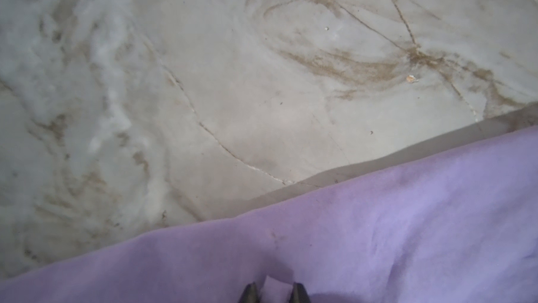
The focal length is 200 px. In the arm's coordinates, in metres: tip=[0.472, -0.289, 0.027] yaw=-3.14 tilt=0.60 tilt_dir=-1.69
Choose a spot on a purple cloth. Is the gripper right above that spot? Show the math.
Purple cloth: pixel (423, 251)
Where the gripper would land: (274, 297)
Offset right in the picture: about 0.073 m
Offset up in the picture: about 0.019 m
Picture right, in the arm's axes = (cos(yaw), sin(yaw)) = (cos(-3.14), sin(-3.14)) = (-1.000, -0.002)
Picture up, in the arm's axes = (-sin(yaw), cos(yaw)) = (0.002, -1.000)
Move = offset right * picture right + offset up * picture up = 0.073 * (-1.000, -0.002) + 0.019 * (0.002, -1.000) = (-0.073, -0.019) m
Goal = tip + move = (0.472, -0.289) + (-0.073, -0.019) = (0.399, -0.308) m
Distance to move = sqrt((-0.073)^2 + (-0.019)^2) = 0.075 m
Lined up (within 0.02 m)? 0.075 >= 0.02, so no
